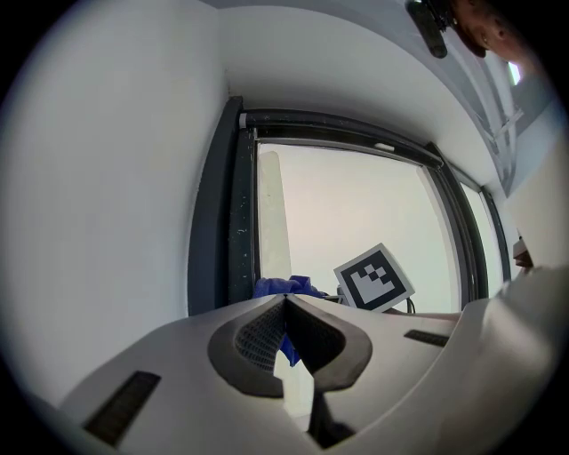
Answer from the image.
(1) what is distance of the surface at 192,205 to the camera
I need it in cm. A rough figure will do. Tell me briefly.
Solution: The distance between the lens and the surface at 192,205 is 16 cm.
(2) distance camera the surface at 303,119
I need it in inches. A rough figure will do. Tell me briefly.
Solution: In this image, the depth of the surface at 303,119 is roughly 11 in.
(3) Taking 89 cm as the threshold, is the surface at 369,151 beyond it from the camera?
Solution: No.
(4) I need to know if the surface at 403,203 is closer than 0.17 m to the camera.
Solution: No.
